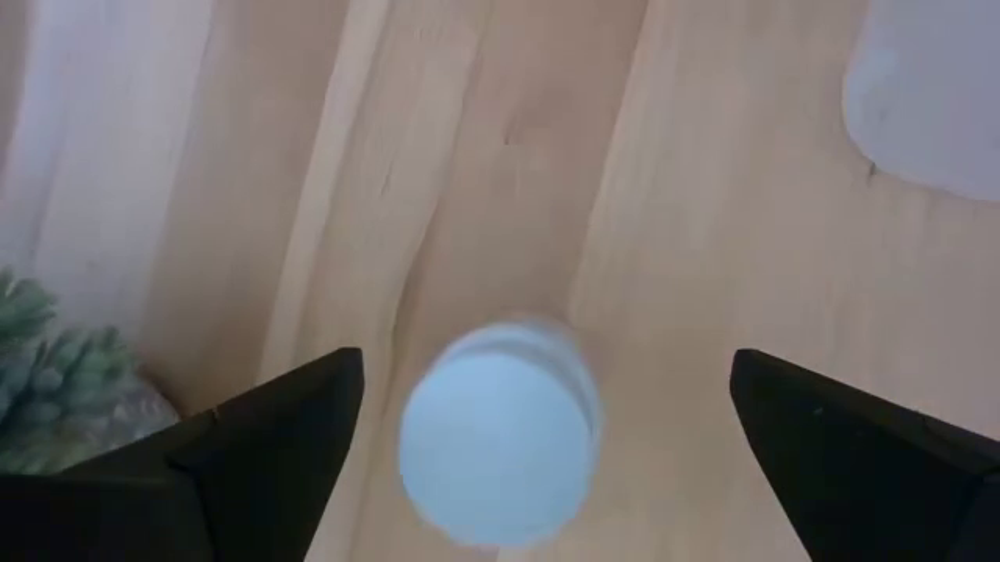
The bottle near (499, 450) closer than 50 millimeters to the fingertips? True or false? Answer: true
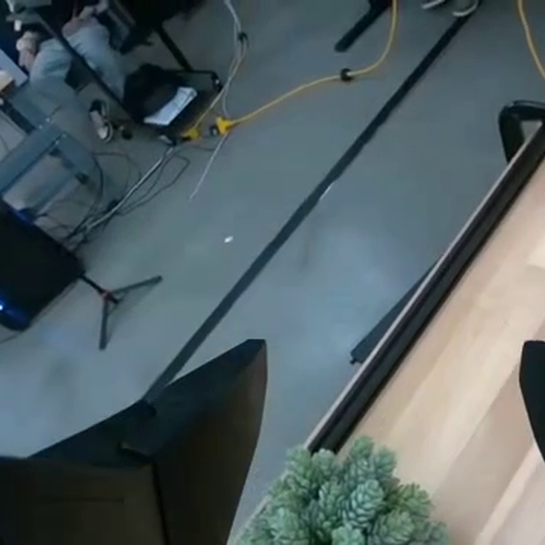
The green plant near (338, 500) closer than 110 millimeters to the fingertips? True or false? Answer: false
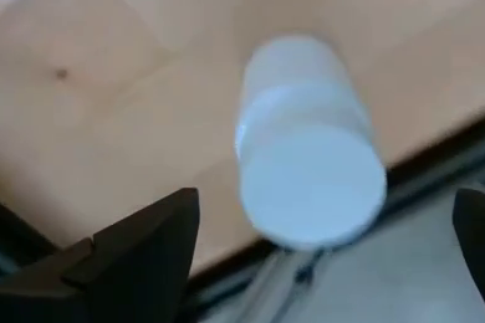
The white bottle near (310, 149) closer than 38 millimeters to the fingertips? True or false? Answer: true
